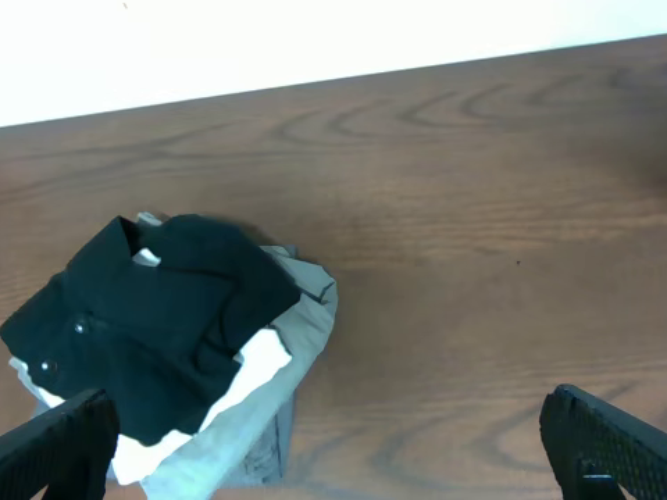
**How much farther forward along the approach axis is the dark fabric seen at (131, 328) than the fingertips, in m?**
0.257 m.

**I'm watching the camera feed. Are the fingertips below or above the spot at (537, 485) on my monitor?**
Above.

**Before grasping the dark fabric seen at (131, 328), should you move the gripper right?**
No.

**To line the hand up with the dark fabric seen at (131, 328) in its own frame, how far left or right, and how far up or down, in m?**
0.178 m left / 0.166 m down.

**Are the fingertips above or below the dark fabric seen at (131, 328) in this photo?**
Below.

